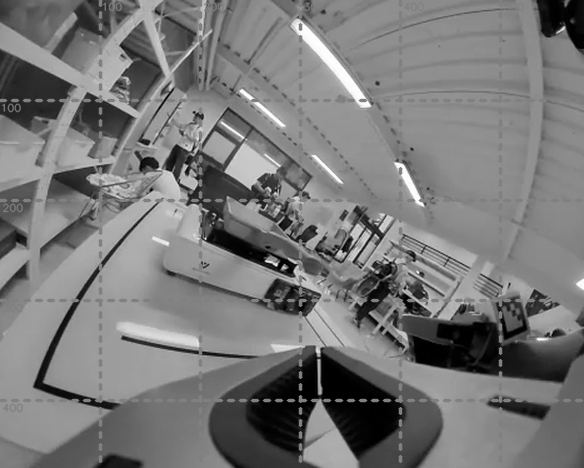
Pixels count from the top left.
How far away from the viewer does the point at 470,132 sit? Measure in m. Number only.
1.41
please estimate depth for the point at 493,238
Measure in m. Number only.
2.21
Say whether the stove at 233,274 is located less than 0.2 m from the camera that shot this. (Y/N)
N
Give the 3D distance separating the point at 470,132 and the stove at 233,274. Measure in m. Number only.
2.57
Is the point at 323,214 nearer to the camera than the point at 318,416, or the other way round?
point at 318,416
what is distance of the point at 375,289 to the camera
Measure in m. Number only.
3.00
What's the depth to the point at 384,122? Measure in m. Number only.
2.28
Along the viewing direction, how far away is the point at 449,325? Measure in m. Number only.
0.17
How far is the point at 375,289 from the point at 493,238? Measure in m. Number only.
2.36
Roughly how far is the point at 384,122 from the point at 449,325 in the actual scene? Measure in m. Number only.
2.91
